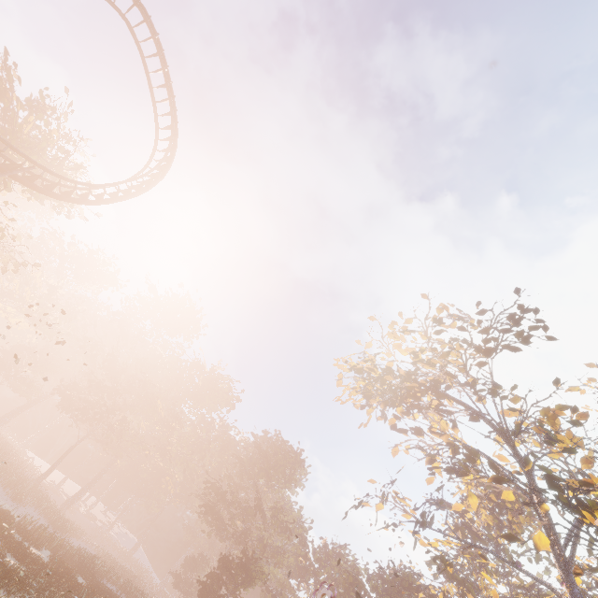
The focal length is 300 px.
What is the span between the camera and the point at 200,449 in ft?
194

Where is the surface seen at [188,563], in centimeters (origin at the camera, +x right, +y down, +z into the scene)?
(-1776, 4250, 4797)

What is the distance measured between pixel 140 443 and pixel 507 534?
2139 inches

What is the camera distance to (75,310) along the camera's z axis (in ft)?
167

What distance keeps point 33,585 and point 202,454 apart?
163 ft

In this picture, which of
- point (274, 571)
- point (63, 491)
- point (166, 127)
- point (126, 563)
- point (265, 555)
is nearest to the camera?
point (166, 127)

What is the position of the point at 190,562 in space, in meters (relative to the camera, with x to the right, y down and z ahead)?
(-17.51, 42.31, 48.09)

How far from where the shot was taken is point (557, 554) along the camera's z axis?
17.0 m

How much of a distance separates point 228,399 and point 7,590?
59941 mm

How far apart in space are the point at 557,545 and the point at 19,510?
4895cm

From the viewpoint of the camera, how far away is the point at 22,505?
34594 millimetres

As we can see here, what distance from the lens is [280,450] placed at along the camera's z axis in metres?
50.8

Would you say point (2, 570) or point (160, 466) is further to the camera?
point (160, 466)

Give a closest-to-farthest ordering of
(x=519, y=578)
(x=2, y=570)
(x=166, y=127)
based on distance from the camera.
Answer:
1. (x=2, y=570)
2. (x=166, y=127)
3. (x=519, y=578)

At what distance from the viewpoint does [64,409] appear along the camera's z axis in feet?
157

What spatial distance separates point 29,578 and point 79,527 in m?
50.3

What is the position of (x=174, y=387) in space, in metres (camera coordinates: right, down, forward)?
(-25.81, 18.27, 61.88)

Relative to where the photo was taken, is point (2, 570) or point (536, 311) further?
point (536, 311)

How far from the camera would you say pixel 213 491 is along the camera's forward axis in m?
45.3

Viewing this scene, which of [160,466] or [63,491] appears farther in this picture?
[63,491]

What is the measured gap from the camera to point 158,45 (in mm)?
19297

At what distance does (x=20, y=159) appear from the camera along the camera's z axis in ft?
69.5

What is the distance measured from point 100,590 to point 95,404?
34.3 m
